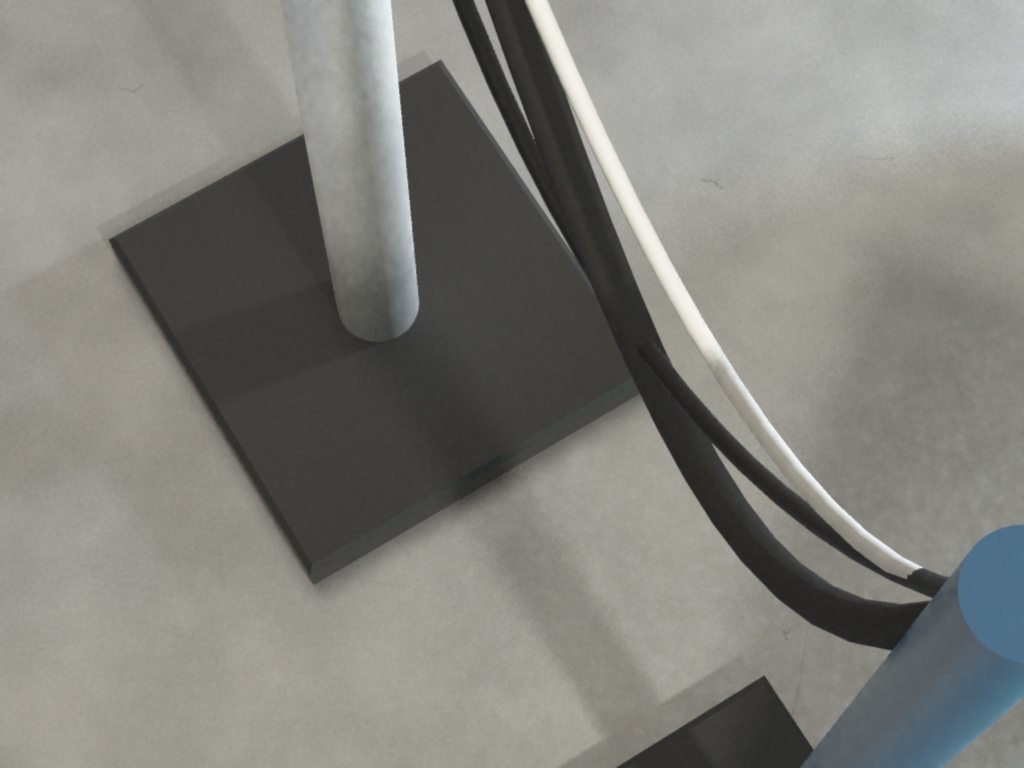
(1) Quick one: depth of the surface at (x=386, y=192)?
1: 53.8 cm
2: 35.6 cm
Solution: 1
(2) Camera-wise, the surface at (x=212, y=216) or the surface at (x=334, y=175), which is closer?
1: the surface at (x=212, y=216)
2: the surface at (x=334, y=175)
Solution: 2
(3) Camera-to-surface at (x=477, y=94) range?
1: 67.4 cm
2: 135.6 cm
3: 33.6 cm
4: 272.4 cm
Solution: 1
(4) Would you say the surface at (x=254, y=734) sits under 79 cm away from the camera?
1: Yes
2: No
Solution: 1
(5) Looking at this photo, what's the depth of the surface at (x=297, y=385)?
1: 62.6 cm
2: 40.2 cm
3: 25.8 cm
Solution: 1
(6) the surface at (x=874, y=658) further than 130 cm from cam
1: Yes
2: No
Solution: 2
